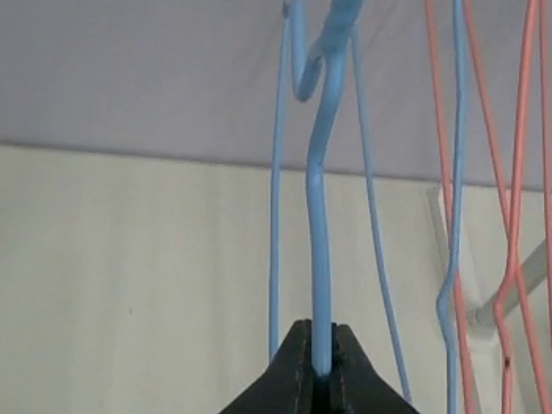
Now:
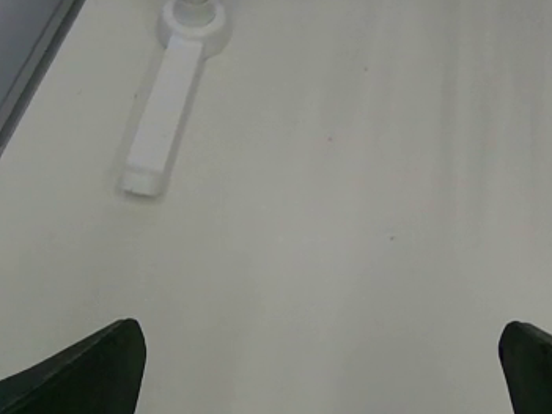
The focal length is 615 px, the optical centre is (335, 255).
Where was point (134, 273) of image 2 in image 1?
out of view
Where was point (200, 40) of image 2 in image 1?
out of view
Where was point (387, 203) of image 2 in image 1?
out of view
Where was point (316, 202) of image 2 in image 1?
out of view
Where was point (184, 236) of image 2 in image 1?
out of view
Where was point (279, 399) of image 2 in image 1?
out of view
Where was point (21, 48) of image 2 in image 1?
out of view
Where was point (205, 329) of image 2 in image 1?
out of view
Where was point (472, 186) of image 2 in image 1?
out of view
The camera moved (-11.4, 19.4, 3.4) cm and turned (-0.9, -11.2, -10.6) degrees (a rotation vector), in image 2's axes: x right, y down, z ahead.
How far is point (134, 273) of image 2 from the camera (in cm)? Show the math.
Match in image 1: out of view, so can't triangulate
Estimated depth ≈ 44.9 cm
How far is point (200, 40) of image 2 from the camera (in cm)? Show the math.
Match in image 1: out of view, so can't triangulate
Estimated depth ≈ 53.2 cm
